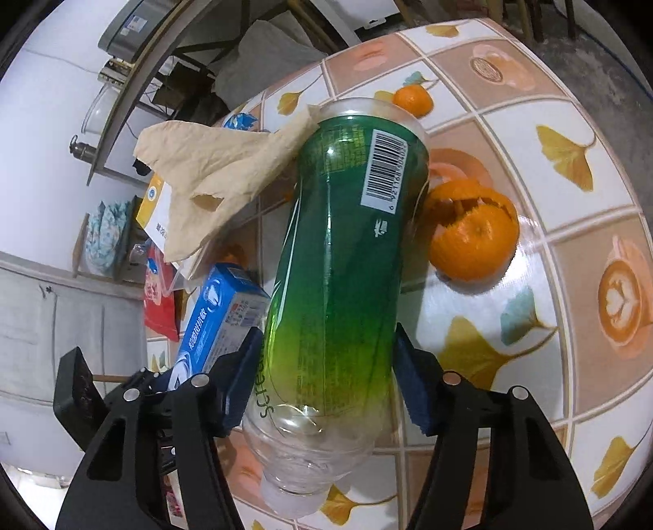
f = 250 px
How far does the camera sit from the point at (454,94)?

14.1 cm.

What's the distance from my viewpoint to the point at (208,140)?

16.4 cm.

Say whether the point at (108,309) sits closer to the lens than the point at (511,217) does.

No.

the depth at the point at (416,308)?

13.6 cm.

